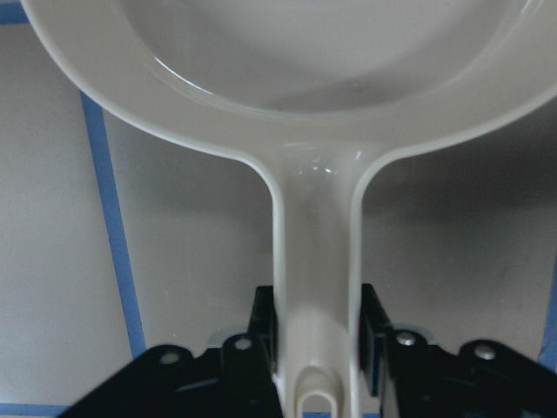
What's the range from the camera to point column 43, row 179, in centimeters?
approximately 21.7 cm

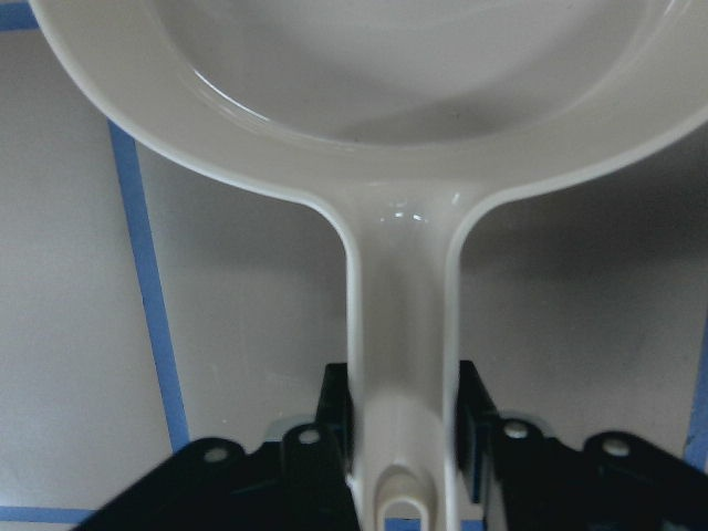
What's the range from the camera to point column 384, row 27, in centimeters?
approximately 18.3 cm

